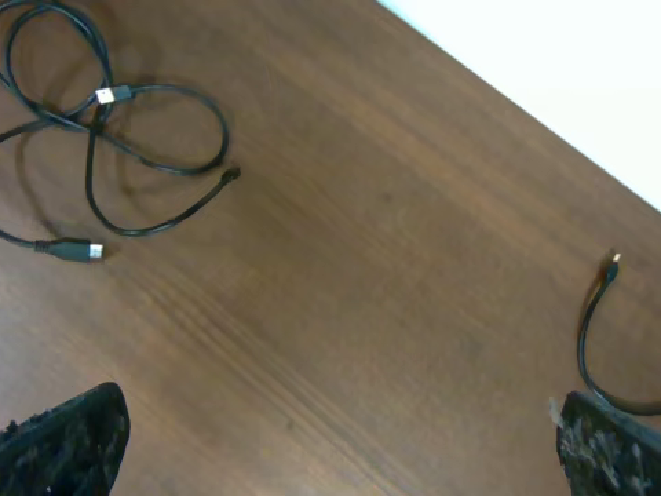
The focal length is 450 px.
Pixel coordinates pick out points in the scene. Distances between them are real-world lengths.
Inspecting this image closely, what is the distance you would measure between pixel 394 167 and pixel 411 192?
1.27 inches

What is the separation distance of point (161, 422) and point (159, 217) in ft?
0.620

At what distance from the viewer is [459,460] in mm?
413

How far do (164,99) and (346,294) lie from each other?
0.905ft

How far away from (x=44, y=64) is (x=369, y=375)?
0.455 metres

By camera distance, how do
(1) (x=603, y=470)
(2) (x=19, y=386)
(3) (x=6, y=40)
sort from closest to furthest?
(1) (x=603, y=470) < (2) (x=19, y=386) < (3) (x=6, y=40)

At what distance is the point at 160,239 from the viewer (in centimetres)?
43.5

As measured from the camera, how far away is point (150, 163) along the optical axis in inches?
17.69

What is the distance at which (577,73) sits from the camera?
43.3cm

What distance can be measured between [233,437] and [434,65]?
44.8cm

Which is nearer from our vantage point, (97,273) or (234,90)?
(97,273)

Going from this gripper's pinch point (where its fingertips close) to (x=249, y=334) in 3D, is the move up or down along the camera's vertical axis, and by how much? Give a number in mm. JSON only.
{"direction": "down", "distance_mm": 46}

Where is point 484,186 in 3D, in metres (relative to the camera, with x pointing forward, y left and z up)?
(0.483, -0.168, 0.067)

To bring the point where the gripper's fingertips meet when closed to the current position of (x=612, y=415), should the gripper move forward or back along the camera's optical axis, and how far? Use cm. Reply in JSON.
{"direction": "back", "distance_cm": 1.8}

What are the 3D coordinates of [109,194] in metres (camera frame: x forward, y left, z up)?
(0.440, 0.214, 0.051)

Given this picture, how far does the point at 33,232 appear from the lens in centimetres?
42.4

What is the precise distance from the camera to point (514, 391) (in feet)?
1.422

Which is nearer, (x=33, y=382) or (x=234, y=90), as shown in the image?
(x=33, y=382)

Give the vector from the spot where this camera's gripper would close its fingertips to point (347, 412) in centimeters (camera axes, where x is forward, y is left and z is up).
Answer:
(31.9, -1.3, -11.8)

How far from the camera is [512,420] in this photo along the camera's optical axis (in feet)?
1.399

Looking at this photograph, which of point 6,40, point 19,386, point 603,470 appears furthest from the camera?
point 6,40

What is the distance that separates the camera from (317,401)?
41.3 centimetres

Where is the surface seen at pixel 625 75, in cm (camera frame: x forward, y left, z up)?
(40.3, -27.6, 16.1)

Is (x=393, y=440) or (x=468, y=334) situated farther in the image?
(x=468, y=334)

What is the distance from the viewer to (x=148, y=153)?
0.454m

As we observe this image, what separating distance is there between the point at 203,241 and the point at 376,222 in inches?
6.83

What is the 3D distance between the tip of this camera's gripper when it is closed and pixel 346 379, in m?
0.338
